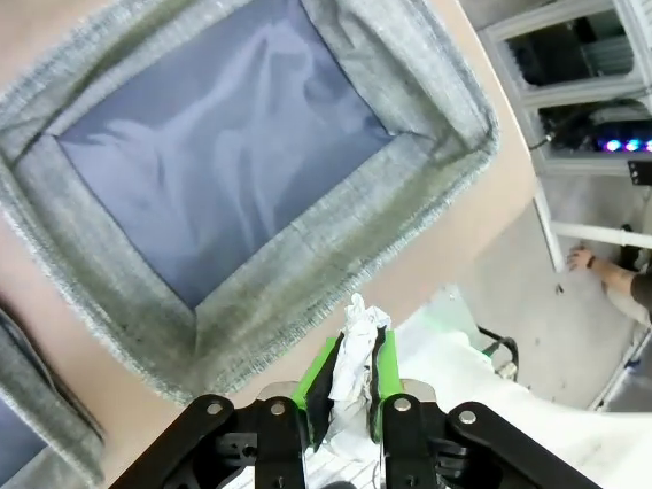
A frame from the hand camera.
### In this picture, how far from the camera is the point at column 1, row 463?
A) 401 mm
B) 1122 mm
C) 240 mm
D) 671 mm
C) 240 mm

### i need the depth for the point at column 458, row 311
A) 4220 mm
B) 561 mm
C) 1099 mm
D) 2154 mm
B) 561 mm

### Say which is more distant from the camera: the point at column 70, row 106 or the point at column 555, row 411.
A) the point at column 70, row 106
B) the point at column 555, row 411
B) the point at column 555, row 411

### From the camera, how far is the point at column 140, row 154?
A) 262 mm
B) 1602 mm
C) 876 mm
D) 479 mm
A) 262 mm

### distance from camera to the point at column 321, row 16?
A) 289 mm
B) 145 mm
A) 289 mm

